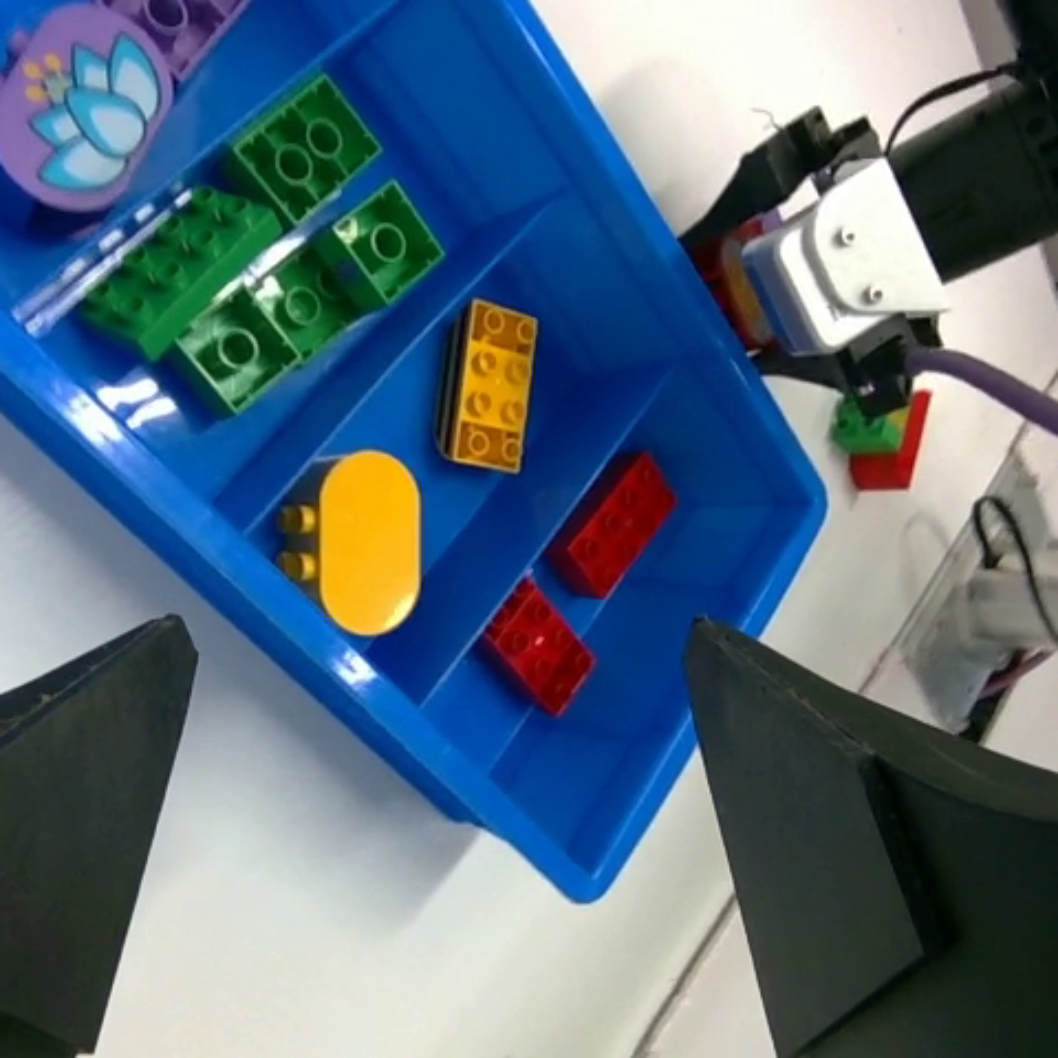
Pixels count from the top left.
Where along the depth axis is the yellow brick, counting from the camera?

Approx. 33.9 cm

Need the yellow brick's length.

Approx. 6.4 cm

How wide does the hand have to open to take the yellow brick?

Approx. 3.6 cm

